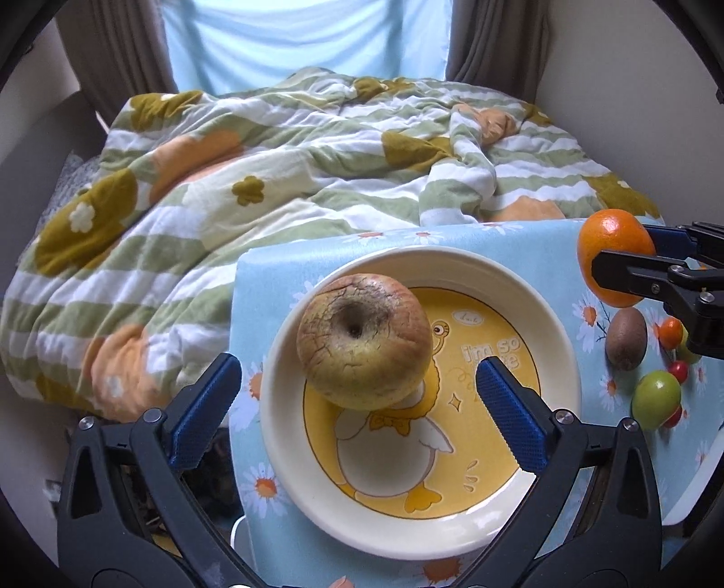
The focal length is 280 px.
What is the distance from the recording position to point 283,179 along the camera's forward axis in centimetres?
52.1

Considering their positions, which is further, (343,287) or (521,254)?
(521,254)

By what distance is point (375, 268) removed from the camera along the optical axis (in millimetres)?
187

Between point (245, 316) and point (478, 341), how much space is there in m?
0.174

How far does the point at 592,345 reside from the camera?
17.8 cm

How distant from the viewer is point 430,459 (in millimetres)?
140

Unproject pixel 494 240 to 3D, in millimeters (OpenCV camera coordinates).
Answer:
(126, -34, 238)

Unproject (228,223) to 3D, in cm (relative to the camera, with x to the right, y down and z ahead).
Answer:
(-25.3, -10.3, 48.6)

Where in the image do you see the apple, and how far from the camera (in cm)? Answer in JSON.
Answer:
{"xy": [364, 341], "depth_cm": 12.1}

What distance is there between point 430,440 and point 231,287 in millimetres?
330

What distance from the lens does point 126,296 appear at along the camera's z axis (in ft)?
1.292

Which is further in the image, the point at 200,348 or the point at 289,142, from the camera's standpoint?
the point at 289,142

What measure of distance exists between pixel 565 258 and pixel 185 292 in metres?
0.550

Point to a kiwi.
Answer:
(626, 337)

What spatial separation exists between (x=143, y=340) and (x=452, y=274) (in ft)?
1.648

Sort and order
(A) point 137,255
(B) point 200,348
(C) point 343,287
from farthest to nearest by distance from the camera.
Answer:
(A) point 137,255 → (B) point 200,348 → (C) point 343,287

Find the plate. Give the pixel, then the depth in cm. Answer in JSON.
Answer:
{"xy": [561, 362], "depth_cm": 14.7}

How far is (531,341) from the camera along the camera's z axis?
0.170 m

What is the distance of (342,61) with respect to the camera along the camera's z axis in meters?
1.010

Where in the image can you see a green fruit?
(656, 400)

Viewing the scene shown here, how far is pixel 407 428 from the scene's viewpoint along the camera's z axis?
0.152 meters
